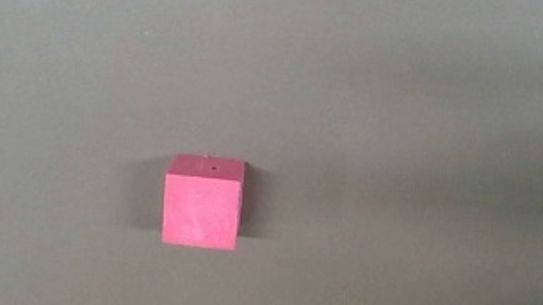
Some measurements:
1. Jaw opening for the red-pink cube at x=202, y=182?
around 0.062 metres
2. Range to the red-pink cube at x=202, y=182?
around 0.549 metres
